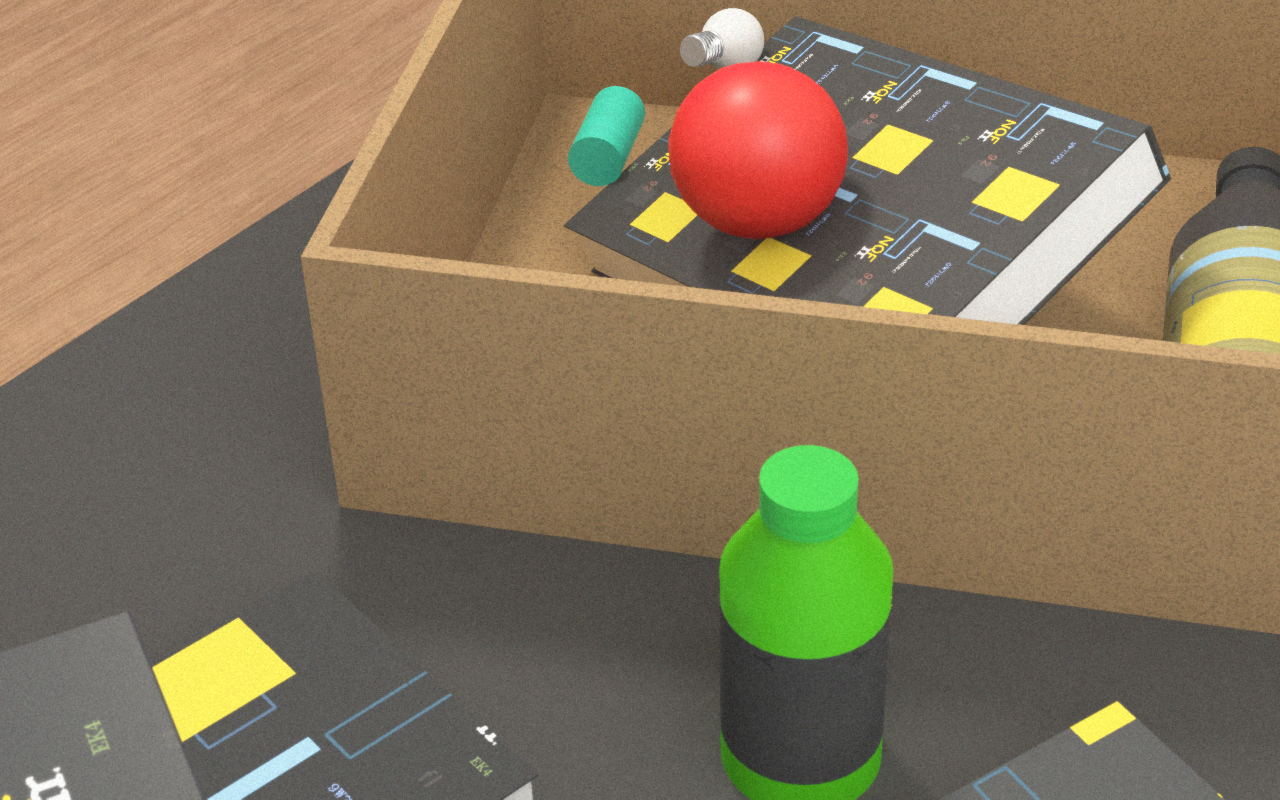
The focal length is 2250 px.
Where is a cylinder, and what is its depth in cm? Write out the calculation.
Pixel: (606, 136)
Edges: (582, 124), (631, 147)
Apparent size = √((631 − 582)² + (147 − 124)²) = 54 px
Real size ≈ 2.3 cm
Depth = focal length × real size ÷ apparent size = 2250 × 2.3 ÷ 54 = 95.8 cm
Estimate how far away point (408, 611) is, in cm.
82.3
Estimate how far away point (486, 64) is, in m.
0.968
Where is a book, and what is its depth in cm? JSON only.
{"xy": [909, 197], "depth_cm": 86.4}
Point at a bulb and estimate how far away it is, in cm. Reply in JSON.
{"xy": [724, 40], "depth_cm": 95.5}
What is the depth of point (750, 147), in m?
0.834
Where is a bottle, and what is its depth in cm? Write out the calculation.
Pixel: (804, 635)
Edges: (720, 622), (889, 622)
Apparent size = 889 − 720 = 169 px
Real size ≈ 5.3 cm
Depth = focal length × real size ÷ apparent size = 2250 × 5.3 ÷ 169 = 70.6 cm
